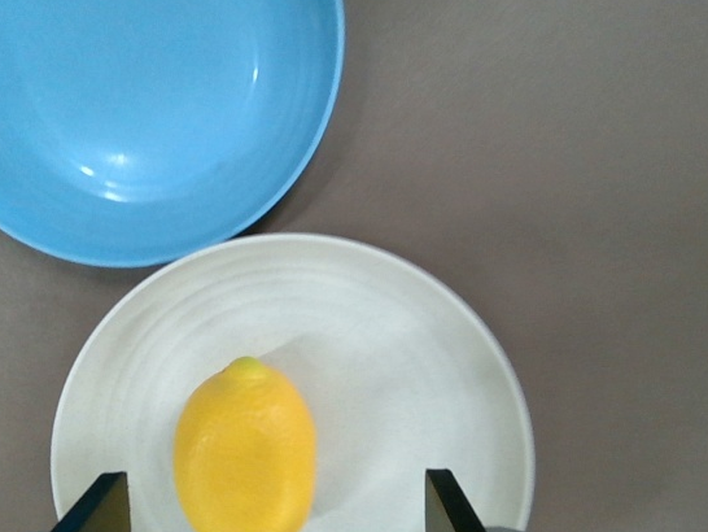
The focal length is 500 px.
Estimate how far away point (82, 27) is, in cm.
23.7
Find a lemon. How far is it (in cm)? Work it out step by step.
Pixel: (245, 436)
Edge pixels: (174, 459), (315, 459)
Size in the image = 315 - 174 = 141 px
Actual size ≈ 5.9 cm
Depth = focal length × actual size / size in the image = 500 × 5.9 / 141 = 20.9 cm
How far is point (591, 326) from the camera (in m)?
0.256
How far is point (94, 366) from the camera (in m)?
0.228
